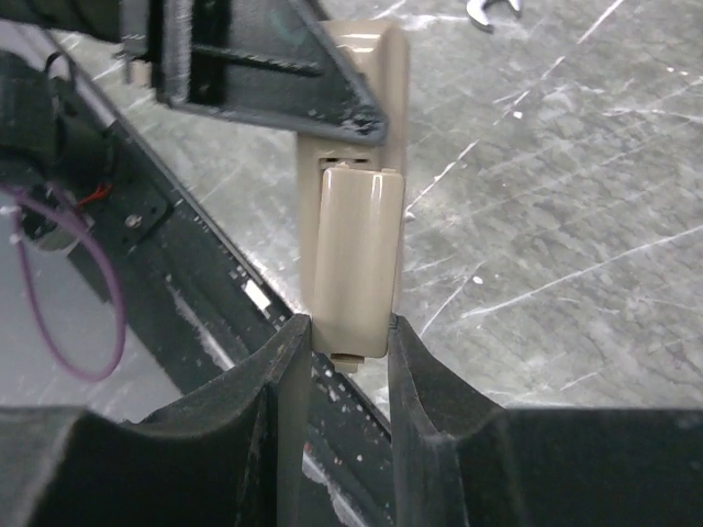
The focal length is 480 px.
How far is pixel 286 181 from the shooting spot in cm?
43.6

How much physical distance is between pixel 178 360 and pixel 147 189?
0.163m

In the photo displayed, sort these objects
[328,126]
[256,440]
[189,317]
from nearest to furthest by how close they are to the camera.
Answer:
[256,440]
[328,126]
[189,317]

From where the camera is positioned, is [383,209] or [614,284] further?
[614,284]

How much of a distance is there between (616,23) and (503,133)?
12.8 cm

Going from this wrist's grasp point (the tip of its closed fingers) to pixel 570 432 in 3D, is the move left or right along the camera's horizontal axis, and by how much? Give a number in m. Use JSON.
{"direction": "right", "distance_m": 0.016}

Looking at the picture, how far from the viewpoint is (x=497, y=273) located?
0.386 meters

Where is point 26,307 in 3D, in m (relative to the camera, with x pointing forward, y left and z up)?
(0.482, 0.324, -0.044)

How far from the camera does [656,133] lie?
1.204 ft

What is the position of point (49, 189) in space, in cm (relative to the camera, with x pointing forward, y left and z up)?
(44.1, 27.6, 6.8)

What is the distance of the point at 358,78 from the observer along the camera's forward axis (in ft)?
0.609

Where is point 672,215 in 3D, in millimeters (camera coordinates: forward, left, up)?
(359, -249, 37)

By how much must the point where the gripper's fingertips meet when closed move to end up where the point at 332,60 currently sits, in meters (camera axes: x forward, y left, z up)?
(0.035, 0.007, 0.097)

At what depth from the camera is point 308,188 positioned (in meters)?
0.210

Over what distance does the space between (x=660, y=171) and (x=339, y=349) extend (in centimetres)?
34.3

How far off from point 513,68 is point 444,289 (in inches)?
7.72

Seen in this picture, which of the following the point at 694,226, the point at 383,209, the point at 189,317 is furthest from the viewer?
the point at 189,317

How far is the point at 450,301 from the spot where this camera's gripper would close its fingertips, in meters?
0.257

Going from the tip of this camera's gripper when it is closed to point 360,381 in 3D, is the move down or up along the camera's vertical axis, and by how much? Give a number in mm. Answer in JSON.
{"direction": "down", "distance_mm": 82}

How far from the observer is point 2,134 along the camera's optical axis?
34.2cm

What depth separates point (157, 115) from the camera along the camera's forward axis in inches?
18.62

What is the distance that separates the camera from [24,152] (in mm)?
363

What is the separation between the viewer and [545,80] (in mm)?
391

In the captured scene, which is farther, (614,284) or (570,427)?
(614,284)

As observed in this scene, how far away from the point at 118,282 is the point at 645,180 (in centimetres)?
45.8

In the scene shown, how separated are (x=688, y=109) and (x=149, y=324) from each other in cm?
49.4
